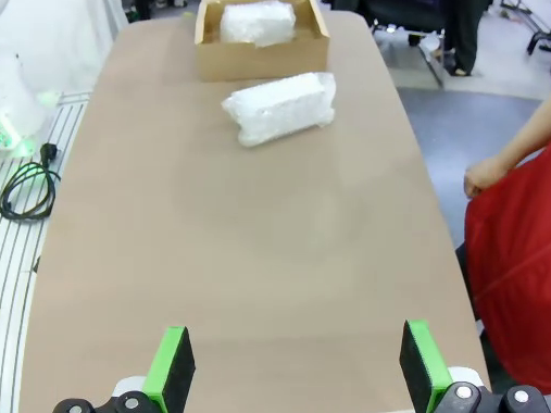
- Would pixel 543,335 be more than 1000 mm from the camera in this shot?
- no
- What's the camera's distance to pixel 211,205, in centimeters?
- 56.1 cm
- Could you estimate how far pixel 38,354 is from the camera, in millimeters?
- 424 mm
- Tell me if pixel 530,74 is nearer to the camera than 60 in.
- no
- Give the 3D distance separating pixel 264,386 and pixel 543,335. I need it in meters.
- 0.415 m
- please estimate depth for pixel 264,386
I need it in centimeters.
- 41.7 cm
